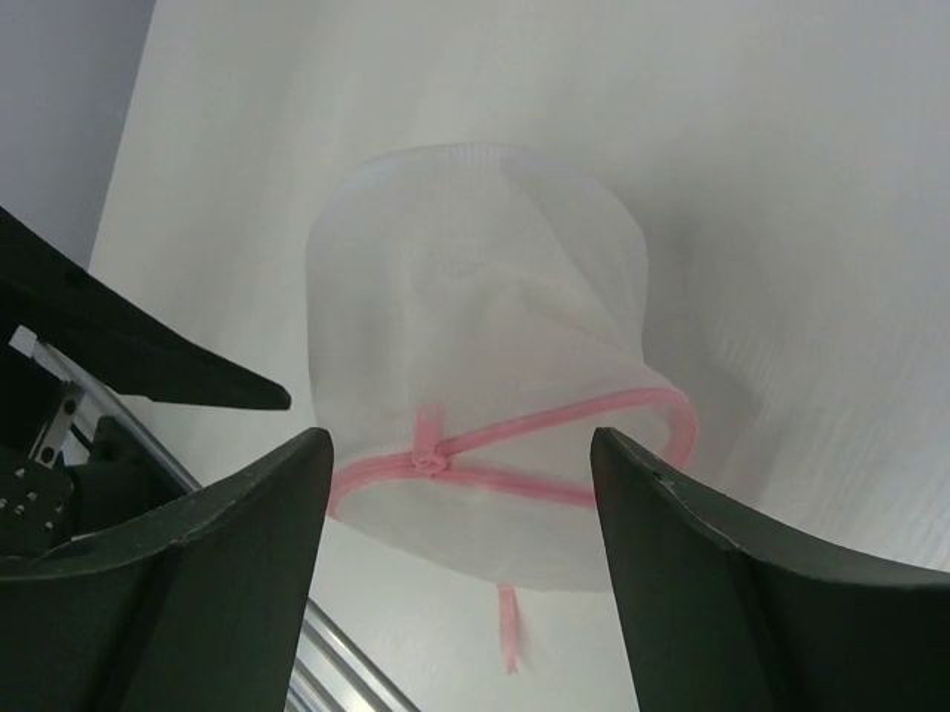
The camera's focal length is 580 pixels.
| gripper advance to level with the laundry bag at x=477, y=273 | 0.075 metres. |
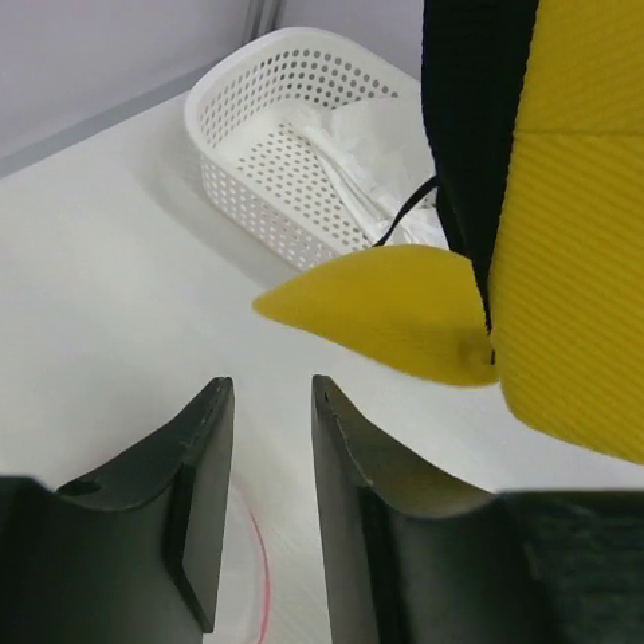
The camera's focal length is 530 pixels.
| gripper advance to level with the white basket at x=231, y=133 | 0.411 metres. |
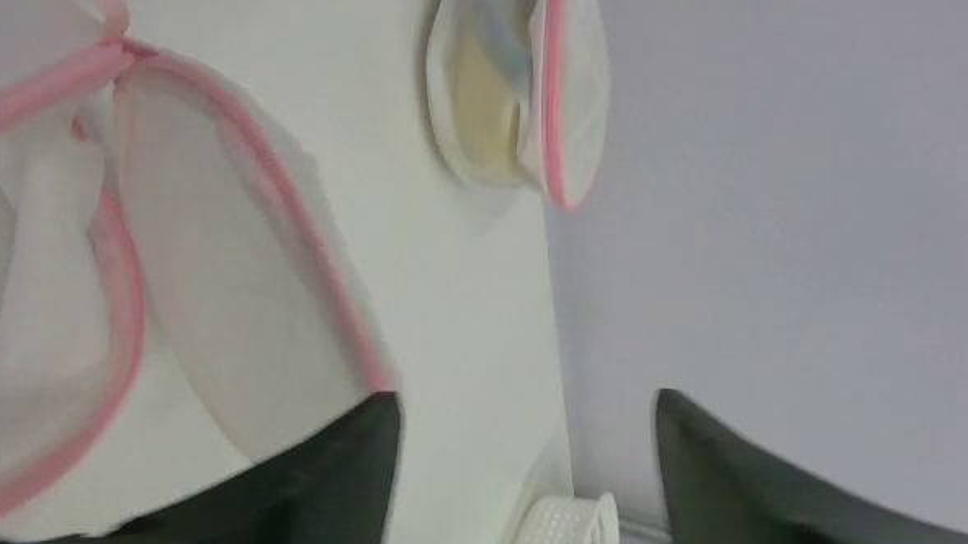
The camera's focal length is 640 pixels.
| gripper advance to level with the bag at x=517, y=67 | 0.279 metres. |
